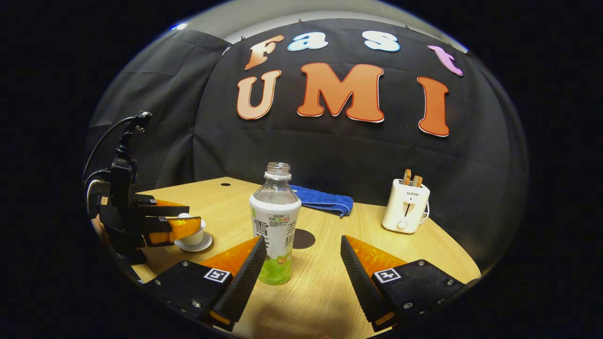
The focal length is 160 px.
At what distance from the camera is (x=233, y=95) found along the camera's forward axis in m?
0.661

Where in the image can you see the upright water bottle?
[274,226]

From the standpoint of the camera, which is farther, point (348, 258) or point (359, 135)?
point (359, 135)

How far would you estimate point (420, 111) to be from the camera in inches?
15.21

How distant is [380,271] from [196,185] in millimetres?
777

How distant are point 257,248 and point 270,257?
0.054m

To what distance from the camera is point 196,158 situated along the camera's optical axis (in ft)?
2.653

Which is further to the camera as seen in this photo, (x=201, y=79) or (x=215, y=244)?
(x=201, y=79)

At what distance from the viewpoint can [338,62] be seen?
45.9cm

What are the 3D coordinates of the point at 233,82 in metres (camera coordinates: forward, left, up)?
(0.648, 0.392, 0.584)

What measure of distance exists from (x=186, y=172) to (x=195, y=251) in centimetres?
83.1

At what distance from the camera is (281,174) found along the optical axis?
147 mm

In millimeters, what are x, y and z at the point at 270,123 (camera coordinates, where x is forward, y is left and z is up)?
(645, 147, 256)

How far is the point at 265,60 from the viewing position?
1.879ft

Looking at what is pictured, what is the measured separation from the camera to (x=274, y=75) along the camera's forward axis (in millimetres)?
580

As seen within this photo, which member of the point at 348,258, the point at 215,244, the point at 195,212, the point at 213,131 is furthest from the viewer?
the point at 213,131

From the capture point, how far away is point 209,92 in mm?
715

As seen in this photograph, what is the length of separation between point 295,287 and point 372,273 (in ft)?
0.580
